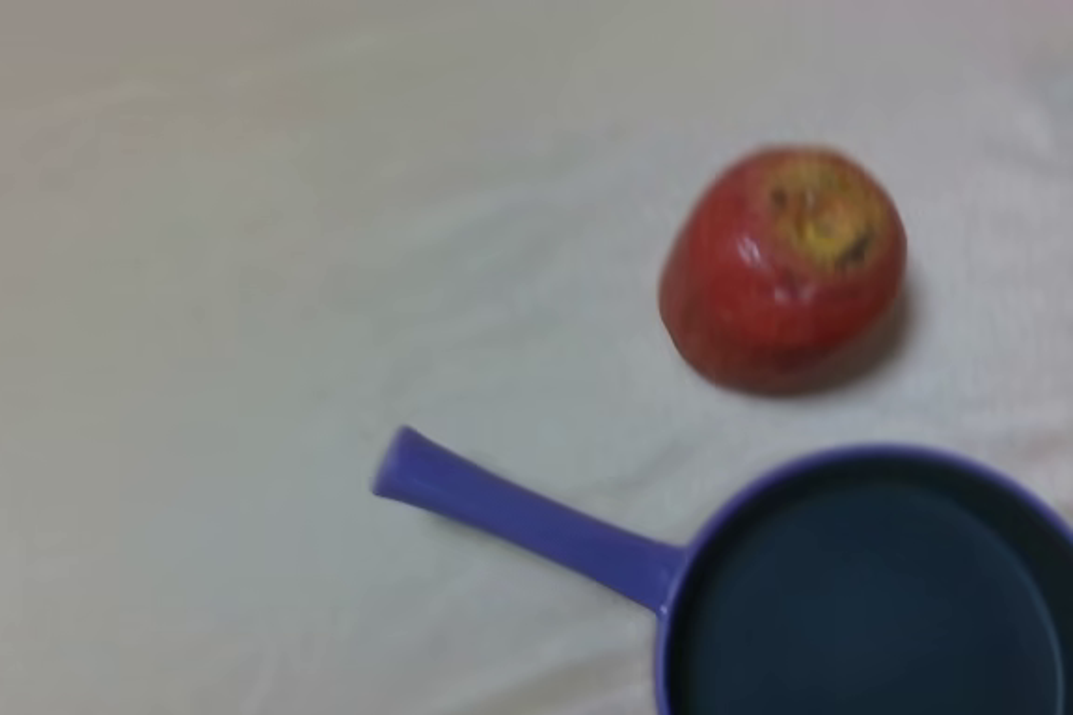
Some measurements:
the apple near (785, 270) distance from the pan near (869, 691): 14.2 cm
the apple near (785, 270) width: 8.0 cm
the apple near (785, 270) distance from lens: 33.6 cm
